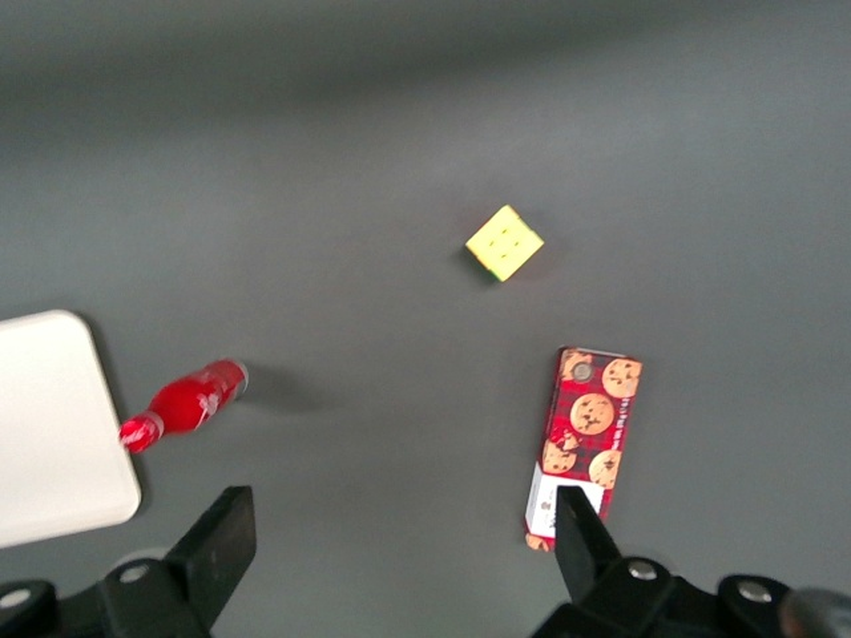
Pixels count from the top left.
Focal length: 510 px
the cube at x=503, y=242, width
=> around 6.0 centimeters
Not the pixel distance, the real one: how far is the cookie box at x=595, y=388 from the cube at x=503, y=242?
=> around 19.3 centimeters
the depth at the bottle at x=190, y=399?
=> around 49.4 centimeters
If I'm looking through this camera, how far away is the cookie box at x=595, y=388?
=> around 56.7 centimeters
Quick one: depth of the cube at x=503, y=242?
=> around 53.1 centimeters
